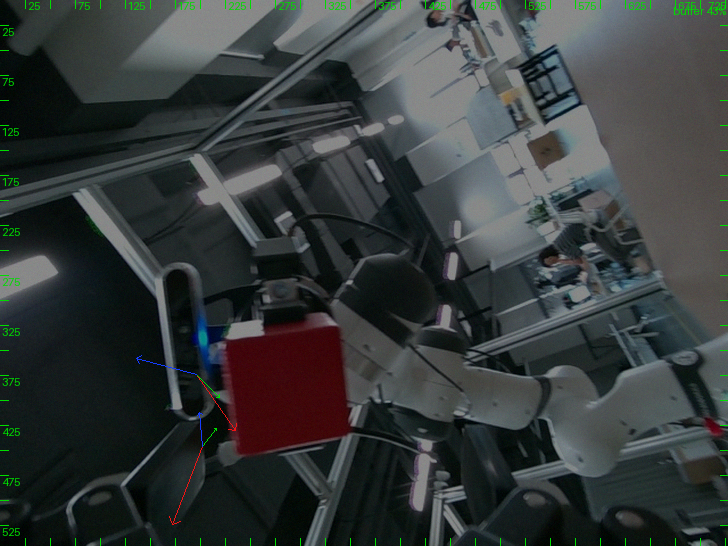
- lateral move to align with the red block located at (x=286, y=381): 4.3 centimeters left.
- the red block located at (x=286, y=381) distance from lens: 30.2 centimeters.
